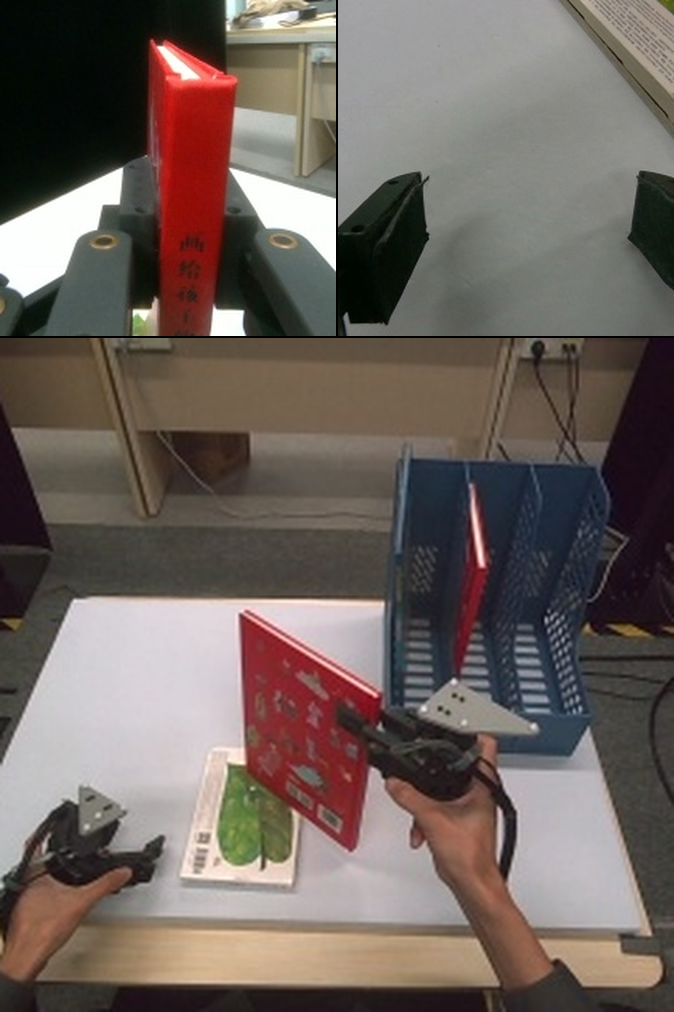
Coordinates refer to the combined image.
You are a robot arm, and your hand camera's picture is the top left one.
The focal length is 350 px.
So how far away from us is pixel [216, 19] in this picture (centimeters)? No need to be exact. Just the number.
143
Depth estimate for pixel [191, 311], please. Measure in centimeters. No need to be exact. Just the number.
8
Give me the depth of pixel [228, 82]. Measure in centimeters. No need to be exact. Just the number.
6
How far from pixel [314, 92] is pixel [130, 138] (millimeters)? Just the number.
874
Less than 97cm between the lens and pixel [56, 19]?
no
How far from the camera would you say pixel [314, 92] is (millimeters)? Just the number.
1645
